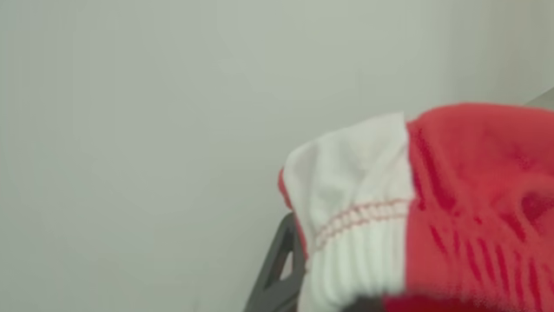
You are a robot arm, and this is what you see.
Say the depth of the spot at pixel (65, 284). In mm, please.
668 millimeters
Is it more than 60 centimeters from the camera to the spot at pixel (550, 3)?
yes
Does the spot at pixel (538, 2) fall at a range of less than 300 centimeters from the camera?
yes
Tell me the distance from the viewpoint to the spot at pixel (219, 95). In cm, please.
77.7 centimeters
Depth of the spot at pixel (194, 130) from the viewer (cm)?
75.9 centimeters
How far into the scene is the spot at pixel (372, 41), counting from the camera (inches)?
37.6 inches
